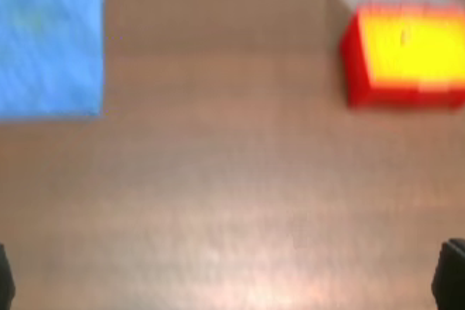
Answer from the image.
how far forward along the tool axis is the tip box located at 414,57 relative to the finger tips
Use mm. around 342 mm
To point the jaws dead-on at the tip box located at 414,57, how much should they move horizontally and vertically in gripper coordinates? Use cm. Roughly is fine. 17 cm right, 8 cm down
